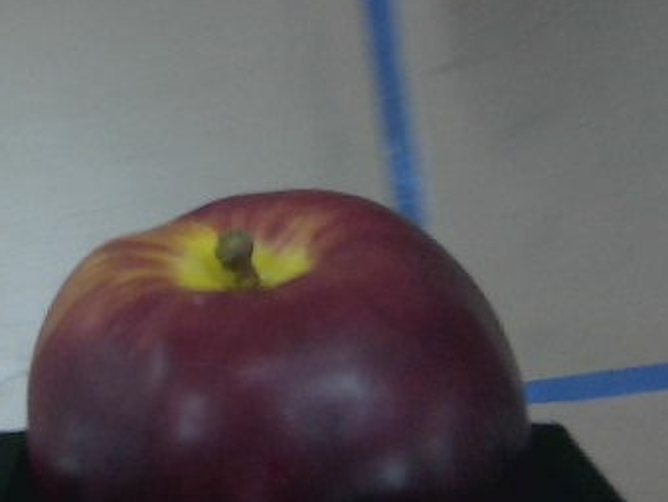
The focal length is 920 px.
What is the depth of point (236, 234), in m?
0.153
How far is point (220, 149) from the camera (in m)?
0.315
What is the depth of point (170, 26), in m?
0.308
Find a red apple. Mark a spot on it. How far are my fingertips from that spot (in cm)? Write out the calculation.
Where the fingertips would meet: pixel (271, 461), depth ≈ 16.0 cm
Red apple: pixel (275, 396), depth ≈ 12.6 cm
Forward = object depth − fingertip depth = 12.6 − 16.0 = -3.4 cm
Right of the fingertips ≈ -0.2 cm
Down from the fingertips ≈ -2.1 cm
Straight-line distance = √(forward² + right² + down²) = √((-3.4)² + (-0.2)² + (-2.1)²) = 4.0 cm
